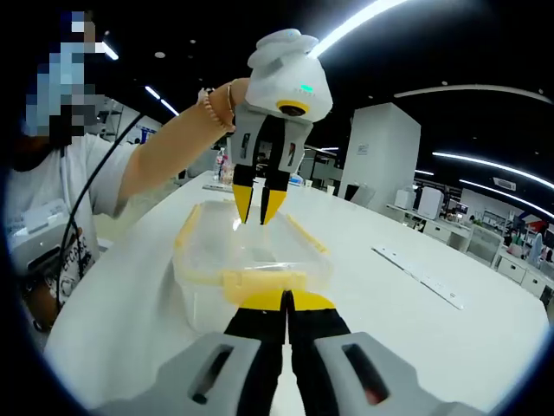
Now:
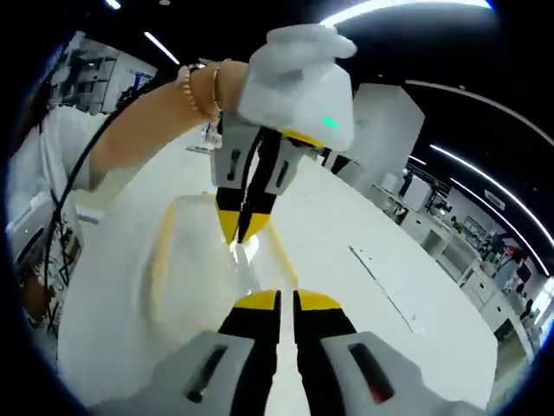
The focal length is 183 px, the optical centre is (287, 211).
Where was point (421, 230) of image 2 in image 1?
[442, 235]
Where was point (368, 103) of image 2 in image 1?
[364, 128]
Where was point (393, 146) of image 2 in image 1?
[398, 164]
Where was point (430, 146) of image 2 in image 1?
[433, 153]
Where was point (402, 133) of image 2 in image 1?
[403, 149]
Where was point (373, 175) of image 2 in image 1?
[385, 197]
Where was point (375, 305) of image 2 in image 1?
[410, 289]
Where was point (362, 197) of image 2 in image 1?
[378, 214]
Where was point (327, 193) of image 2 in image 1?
[343, 213]
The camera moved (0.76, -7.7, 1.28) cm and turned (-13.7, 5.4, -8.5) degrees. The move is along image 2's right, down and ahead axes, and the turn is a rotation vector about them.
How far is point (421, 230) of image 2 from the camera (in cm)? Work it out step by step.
Same point in image 1: (442, 235)
Lens distortion: too large to triangulate
Estimated depth ~ 184.5 cm
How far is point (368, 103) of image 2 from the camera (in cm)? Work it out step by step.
Same point in image 1: (364, 128)
Lens distortion: too large to triangulate
Estimated depth ~ 276.2 cm
